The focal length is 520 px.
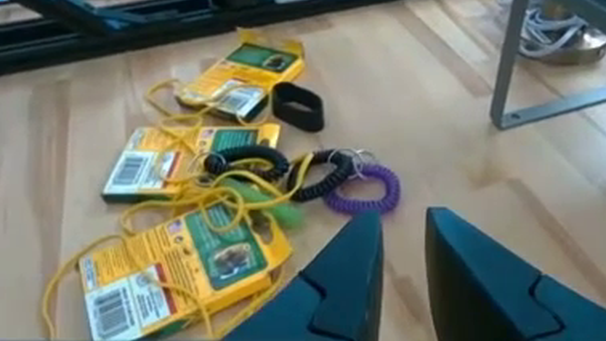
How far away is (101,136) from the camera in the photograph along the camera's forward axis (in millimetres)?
435

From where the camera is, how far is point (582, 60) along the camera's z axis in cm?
45.2

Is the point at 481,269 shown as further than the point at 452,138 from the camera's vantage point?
No

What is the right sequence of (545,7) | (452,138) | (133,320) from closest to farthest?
(133,320) < (452,138) < (545,7)

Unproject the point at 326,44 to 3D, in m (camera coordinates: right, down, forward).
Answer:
(0.024, -0.127, 0.518)

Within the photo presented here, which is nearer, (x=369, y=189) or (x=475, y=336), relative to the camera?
(x=475, y=336)

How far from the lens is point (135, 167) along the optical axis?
388mm

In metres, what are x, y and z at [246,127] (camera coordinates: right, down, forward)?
(-0.043, -0.034, 0.413)

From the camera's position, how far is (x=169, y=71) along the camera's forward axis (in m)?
0.501

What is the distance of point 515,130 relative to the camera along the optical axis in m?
0.396

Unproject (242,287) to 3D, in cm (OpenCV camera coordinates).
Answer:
(-3.3, 6.5, 29.9)

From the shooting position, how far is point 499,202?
343 mm

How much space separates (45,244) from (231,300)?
13.8 centimetres

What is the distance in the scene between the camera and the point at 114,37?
1.725 feet

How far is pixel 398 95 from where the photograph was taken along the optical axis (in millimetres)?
443

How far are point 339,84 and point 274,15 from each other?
13.9cm

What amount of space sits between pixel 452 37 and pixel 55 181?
37.4 centimetres

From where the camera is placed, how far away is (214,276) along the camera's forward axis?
30.6 centimetres

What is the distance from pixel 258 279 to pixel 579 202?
21.8cm

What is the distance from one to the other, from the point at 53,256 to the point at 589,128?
39.4 centimetres

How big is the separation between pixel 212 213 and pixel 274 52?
8.22 inches

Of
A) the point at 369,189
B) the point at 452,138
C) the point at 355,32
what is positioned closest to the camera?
the point at 369,189
